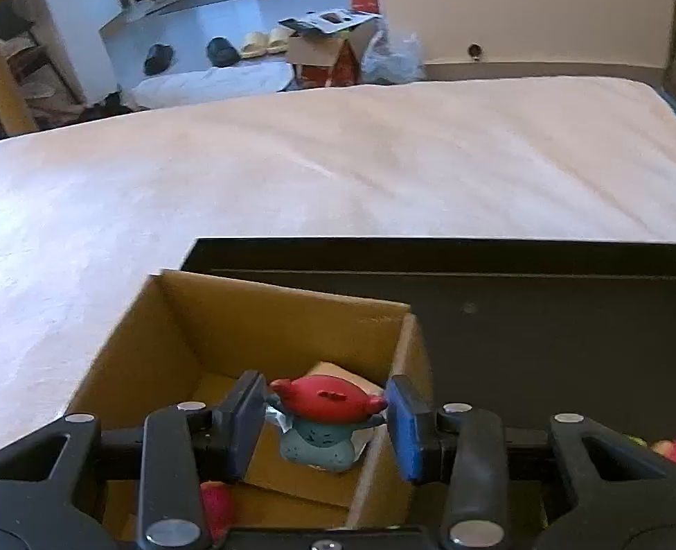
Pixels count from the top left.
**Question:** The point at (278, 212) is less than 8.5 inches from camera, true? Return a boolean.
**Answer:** false

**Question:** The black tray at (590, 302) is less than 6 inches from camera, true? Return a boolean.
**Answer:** false

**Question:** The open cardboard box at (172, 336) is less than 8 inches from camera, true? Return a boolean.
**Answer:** false

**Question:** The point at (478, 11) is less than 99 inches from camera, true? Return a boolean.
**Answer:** true

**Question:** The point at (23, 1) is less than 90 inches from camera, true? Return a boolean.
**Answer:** true

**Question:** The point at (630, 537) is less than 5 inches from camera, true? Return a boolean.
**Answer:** true

